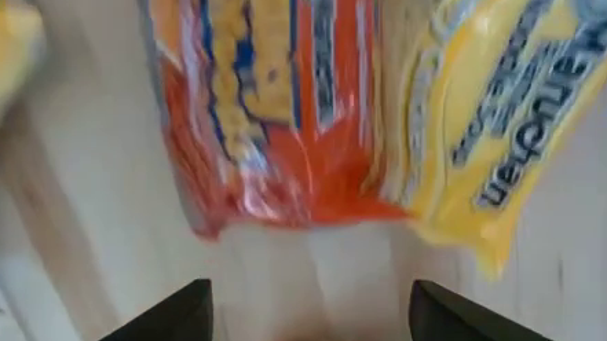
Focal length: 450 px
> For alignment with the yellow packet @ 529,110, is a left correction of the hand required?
No.
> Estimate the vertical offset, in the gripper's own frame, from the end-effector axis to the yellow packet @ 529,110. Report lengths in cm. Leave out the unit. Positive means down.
-3.7
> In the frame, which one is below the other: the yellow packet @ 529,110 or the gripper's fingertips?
The gripper's fingertips.
